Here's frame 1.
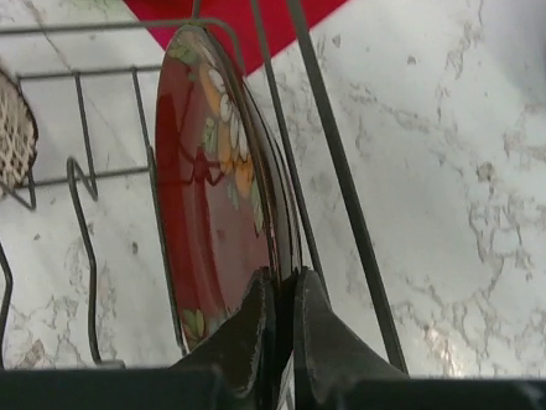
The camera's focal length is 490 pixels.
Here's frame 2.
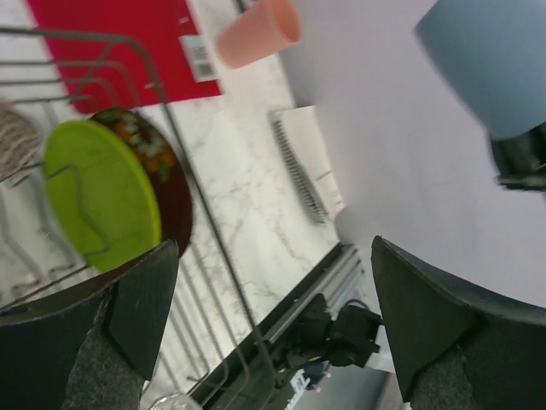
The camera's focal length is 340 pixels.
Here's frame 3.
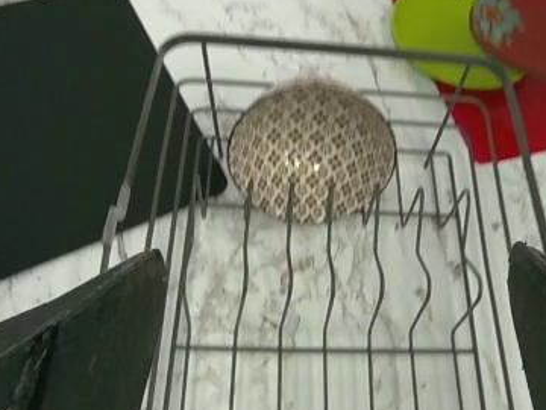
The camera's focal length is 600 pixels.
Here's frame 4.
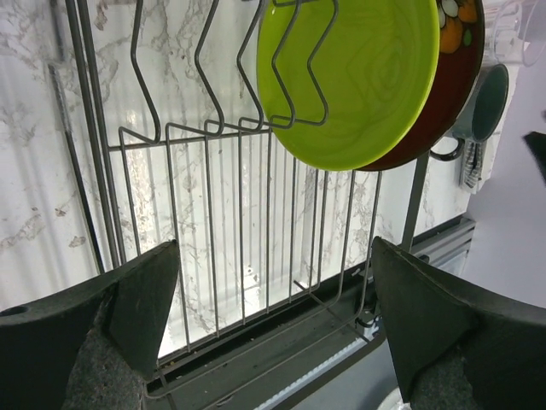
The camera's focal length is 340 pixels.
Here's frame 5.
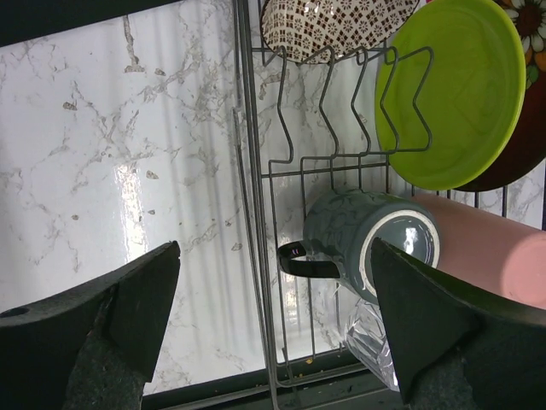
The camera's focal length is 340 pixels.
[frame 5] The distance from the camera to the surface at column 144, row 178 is 30 cm.
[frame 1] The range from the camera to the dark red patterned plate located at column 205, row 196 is 17 cm.
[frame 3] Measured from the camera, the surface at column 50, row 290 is 44 cm away.
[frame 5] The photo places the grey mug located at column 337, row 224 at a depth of 26 cm.
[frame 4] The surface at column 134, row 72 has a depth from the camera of 23 cm.
